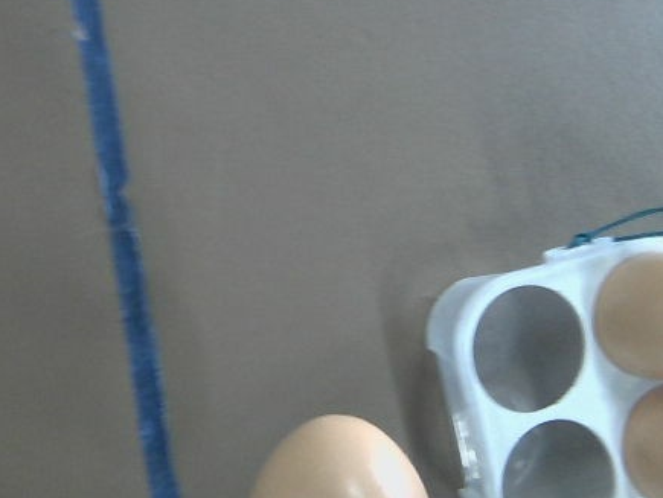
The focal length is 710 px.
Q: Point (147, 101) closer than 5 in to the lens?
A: No
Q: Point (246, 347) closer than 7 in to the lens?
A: No
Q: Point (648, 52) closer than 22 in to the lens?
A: Yes
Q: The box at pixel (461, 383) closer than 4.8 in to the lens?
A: No
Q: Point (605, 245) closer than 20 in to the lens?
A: Yes
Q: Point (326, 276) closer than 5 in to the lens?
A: No
